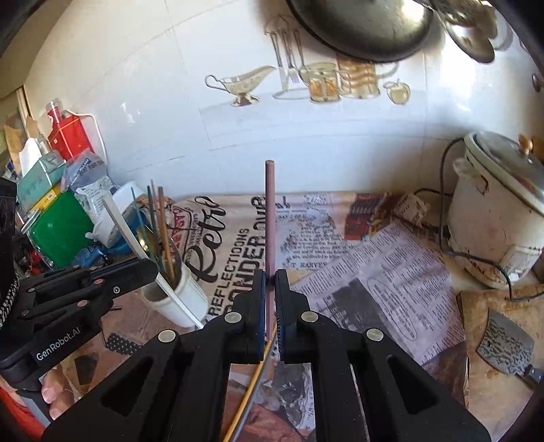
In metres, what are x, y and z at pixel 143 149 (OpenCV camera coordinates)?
(-0.316, -0.194, 0.452)

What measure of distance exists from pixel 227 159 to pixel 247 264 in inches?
8.92

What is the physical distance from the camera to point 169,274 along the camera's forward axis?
0.292 meters

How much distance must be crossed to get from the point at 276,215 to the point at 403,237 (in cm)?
28.6

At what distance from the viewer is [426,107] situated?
25.6cm

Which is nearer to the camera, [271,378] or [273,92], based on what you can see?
[271,378]

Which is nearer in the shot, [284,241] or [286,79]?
[286,79]

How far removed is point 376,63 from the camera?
236 mm

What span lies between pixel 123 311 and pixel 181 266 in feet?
0.770

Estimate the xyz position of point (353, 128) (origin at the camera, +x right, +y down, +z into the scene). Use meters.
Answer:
(0.160, -0.177, 0.332)

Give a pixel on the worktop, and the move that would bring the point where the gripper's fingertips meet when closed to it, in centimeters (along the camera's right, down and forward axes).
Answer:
(381, 272), offset (19.8, 4.6, 18.8)

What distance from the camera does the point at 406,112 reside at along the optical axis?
10.93 inches

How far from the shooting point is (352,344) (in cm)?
6.5

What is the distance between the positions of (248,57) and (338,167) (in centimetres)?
27.4

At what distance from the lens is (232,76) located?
0.308 meters

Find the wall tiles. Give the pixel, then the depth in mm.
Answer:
[306, 129], 358 mm

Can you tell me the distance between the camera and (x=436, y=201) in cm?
35.0

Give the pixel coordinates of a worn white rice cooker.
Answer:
[500,211]

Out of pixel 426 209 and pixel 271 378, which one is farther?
pixel 426 209

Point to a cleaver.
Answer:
(507, 343)

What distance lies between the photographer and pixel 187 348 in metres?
0.065
